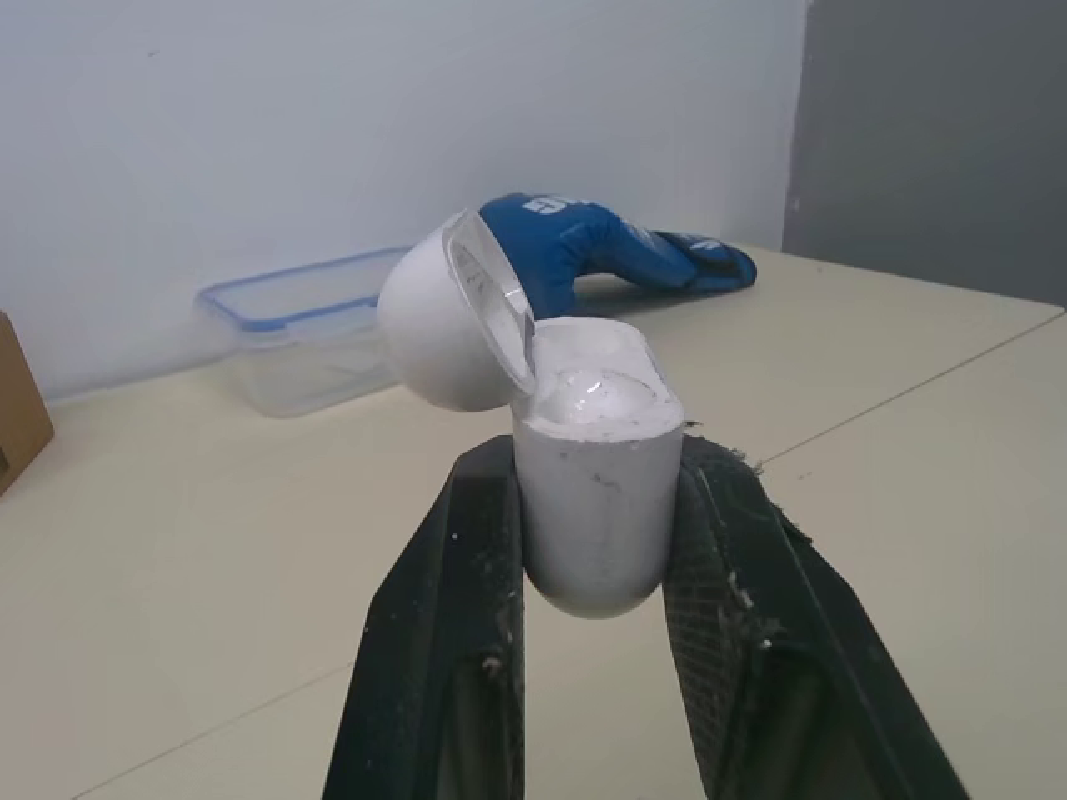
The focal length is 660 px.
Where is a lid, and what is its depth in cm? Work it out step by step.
Location: (454, 307)
Edge pixels: (421, 243), (491, 407)
Size in the image = sqrt((491 - 421)^2 + (407 - 243)^2) = 178 px
True size ≈ 2.0 cm
Depth = focal length * true size / size in the image = 660 * 2.0 / 178 = 7.4 cm
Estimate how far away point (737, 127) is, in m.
0.813
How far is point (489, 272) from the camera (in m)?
0.083
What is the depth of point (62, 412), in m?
0.495
